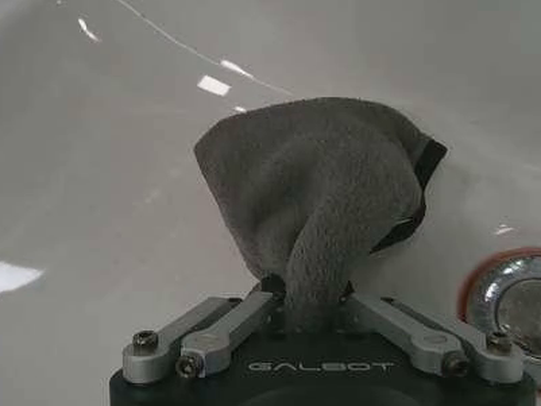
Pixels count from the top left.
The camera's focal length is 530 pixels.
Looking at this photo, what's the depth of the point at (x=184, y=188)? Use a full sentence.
The picture puts the point at (x=184, y=188) at a depth of 30.3 cm.
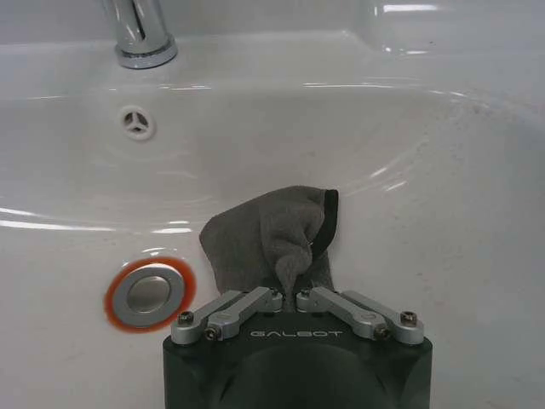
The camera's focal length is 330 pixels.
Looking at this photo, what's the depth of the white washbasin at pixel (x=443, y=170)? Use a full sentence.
The picture puts the white washbasin at pixel (x=443, y=170) at a depth of 23.0 cm.
